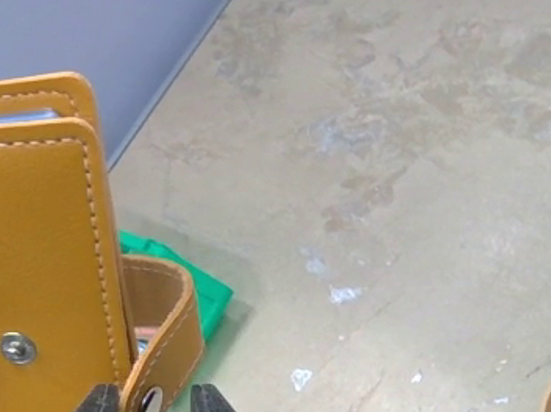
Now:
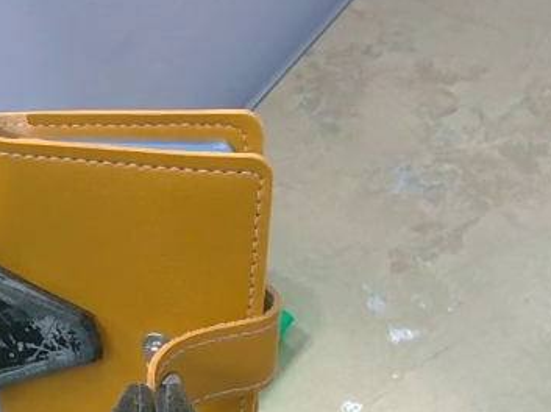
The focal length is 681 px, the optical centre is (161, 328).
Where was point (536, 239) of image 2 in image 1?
[465, 181]
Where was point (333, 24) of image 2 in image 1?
out of view
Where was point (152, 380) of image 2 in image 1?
moved
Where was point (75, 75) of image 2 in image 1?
out of view
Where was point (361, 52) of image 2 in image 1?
[274, 9]
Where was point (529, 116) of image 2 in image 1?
[447, 56]
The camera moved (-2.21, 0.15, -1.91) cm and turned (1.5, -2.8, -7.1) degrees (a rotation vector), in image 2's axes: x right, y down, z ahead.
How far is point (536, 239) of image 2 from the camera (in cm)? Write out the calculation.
Same point in image 1: (465, 181)
Lens distortion: small
With the camera's turn undone = (465, 181) rotated by (-1.5, 2.8, 7.1) degrees = (519, 238)
Disparity in x = 519 - 536 = -17 px
Pixels from centre = 519 - 161 = 358 px
Depth = (focal length · move right - pixels from centre · move ahead) / disparity = (681 · (-2.21) - 358 · (-1.91)) / (-17) = (-1505.01 - (-683.78)) / (-17) = -821.23 / (-17) = 48.3 cm
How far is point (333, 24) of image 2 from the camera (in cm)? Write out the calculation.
Same point in image 1: out of view, so can't triangulate
Estimated depth ≈ 73.0 cm
